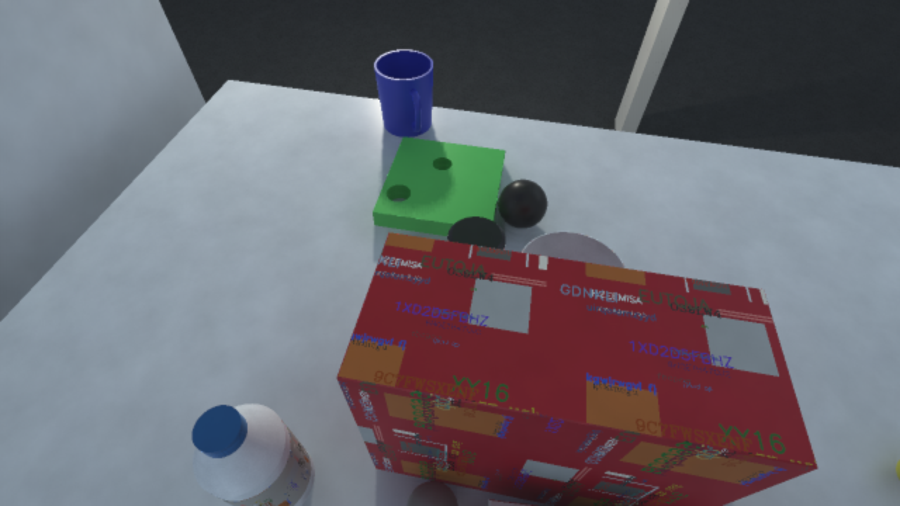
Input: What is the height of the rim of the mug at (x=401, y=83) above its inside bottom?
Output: 9.7 centimeters
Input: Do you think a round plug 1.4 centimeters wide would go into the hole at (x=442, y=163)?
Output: Yes
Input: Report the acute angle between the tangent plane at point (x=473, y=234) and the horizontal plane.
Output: 0 degrees
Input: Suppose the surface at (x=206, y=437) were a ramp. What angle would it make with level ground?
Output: 0 degrees
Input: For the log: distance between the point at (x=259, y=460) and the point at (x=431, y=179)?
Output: 40.2 centimeters
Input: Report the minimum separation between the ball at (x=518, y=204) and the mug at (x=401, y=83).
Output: 17.0 centimeters
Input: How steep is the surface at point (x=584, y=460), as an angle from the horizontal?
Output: 90 degrees
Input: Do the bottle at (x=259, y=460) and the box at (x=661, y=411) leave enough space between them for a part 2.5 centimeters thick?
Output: Yes
